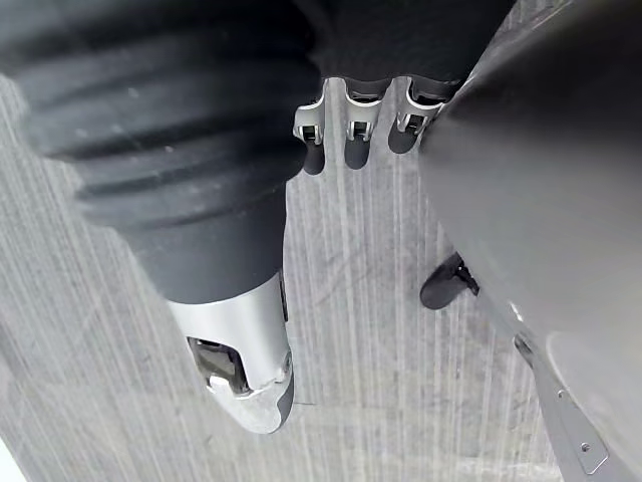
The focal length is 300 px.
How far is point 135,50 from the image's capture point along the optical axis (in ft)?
0.132

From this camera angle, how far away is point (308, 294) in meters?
0.699

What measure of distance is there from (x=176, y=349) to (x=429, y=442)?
70.9 cm

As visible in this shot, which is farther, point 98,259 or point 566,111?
point 98,259

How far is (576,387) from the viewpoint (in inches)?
3.71

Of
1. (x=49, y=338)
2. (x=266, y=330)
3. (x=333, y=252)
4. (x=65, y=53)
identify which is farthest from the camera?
(x=49, y=338)

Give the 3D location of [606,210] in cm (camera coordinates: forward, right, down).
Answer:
(7.5, 7.3, -1.0)

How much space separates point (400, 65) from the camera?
0.081 m

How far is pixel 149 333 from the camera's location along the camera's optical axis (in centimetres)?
86.4

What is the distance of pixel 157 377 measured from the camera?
3.002 ft

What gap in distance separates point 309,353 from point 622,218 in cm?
73.0

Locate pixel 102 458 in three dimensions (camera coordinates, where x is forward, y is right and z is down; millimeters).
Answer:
(1146, -809, 791)

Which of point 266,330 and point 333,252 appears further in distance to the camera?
point 333,252

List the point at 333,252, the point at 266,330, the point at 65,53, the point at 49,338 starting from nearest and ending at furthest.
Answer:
the point at 65,53
the point at 266,330
the point at 333,252
the point at 49,338

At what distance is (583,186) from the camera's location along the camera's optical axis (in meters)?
0.080

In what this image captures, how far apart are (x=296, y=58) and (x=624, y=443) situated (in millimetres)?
130

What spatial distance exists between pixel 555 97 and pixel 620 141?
0.024 m

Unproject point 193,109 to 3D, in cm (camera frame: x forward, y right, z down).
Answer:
(4.6, -1.8, -2.2)

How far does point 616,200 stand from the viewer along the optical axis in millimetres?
73

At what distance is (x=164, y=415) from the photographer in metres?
0.966

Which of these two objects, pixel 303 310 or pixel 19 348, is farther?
pixel 19 348

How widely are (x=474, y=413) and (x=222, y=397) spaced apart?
31.40 inches

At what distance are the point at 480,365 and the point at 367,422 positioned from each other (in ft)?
1.031
